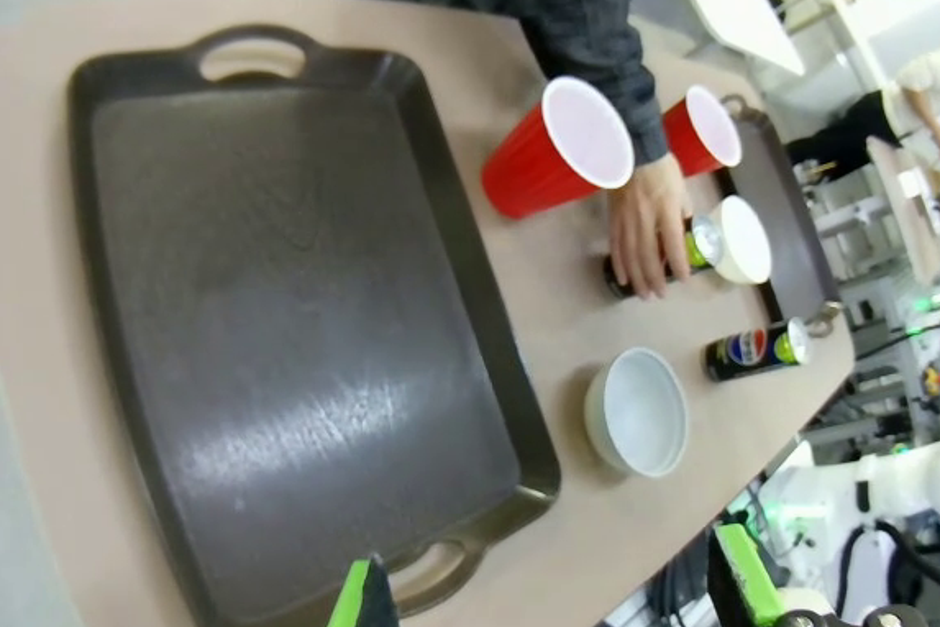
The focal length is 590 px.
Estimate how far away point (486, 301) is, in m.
0.458
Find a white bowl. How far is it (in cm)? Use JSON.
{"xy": [637, 414], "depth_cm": 55.3}
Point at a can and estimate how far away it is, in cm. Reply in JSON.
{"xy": [771, 348], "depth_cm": 59.4}
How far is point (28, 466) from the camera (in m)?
0.242
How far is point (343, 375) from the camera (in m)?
0.388
